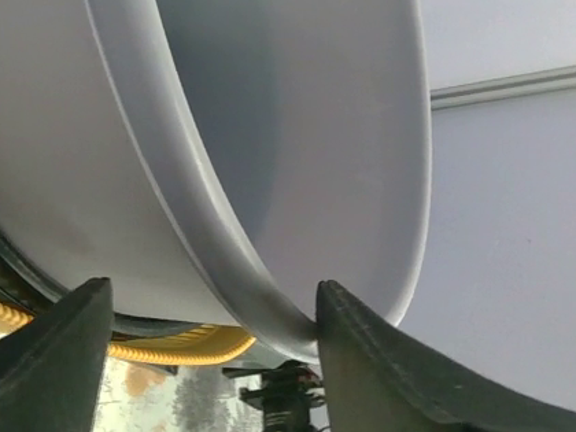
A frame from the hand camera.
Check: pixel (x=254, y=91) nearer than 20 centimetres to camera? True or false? false
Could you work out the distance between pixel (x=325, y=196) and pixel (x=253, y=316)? approx. 15.2 centimetres
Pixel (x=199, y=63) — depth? approx. 28.2 centimetres
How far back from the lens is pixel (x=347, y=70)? approx. 28.4 centimetres
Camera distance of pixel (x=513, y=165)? approx. 99.2 centimetres
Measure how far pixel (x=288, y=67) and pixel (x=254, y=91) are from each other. approx. 2.0 centimetres
